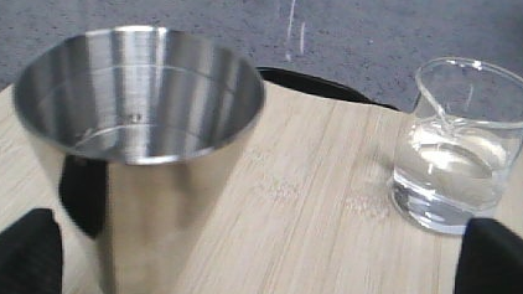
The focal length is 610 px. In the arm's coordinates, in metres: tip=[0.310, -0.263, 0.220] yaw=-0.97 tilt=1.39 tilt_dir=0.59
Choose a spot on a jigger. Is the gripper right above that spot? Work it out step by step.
Jigger: at (138, 115)
Where the gripper would land: below the image
Error right in the image ≈ -0.030 m
Error up in the image ≈ 0.035 m
Image right, in the arm's axes = (cos(yaw), sin(yaw)) = (cos(-0.97), sin(-0.97)) = (0.565, -0.825)
Image up, in the arm's axes = (-sin(yaw), cos(yaw)) = (0.825, 0.565)
Move = error right × image right + error up × image up = -0.030 × (0.565, -0.825) + 0.035 × (0.825, 0.565) = (0.012, 0.045) m
Goal = tip + move = (0.310, -0.263) + (0.012, 0.045) = (0.322, -0.218) m
Distance to move = √(0.012² + 0.045²) = 0.047 m
Lined up (within 0.02 m)? 0.047 ≥ 0.02, so no
